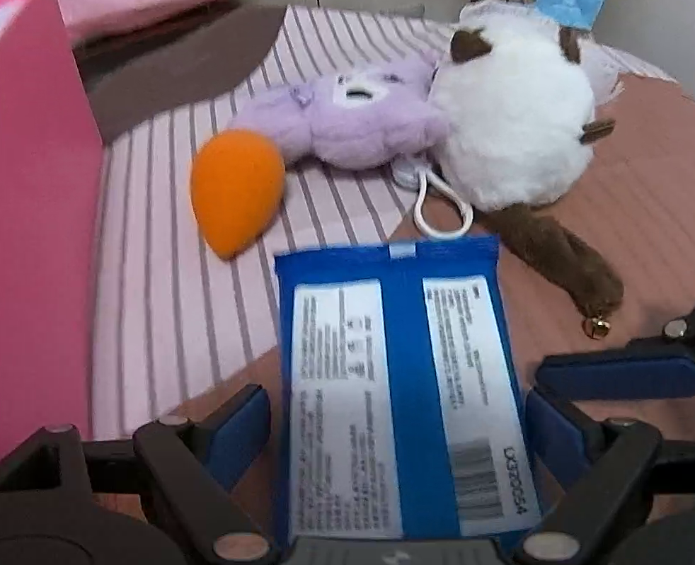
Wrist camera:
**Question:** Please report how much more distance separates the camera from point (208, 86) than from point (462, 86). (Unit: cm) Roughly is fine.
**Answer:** Approx. 15cm

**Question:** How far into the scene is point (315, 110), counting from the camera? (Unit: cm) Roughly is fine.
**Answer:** Approx. 23cm

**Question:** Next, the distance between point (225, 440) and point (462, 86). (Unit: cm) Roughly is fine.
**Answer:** Approx. 16cm

